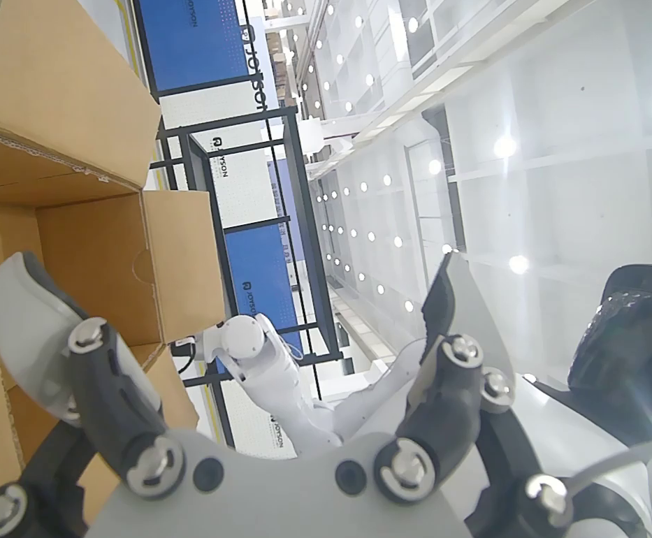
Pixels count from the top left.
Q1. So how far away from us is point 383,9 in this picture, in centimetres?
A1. around 481.5 centimetres

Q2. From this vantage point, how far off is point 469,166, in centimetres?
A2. around 494.3 centimetres

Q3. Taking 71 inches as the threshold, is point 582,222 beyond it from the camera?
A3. yes

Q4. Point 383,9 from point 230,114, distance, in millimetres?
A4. around 3423 millimetres

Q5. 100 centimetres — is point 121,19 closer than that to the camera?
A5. no

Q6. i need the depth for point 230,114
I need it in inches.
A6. around 125.8 inches

